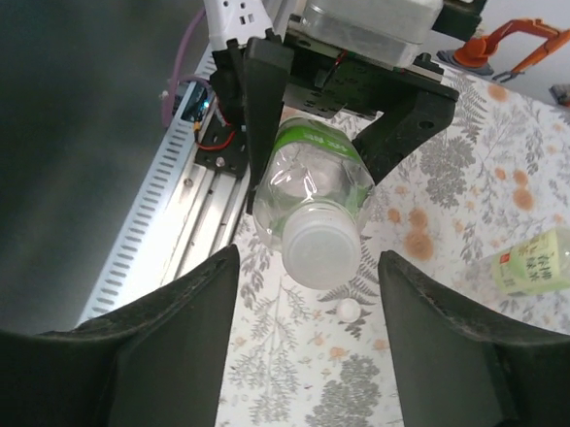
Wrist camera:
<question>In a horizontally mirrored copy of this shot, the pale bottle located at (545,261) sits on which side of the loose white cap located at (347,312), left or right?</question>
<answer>left</answer>
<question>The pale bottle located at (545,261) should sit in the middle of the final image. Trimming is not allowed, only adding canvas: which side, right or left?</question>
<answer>right</answer>
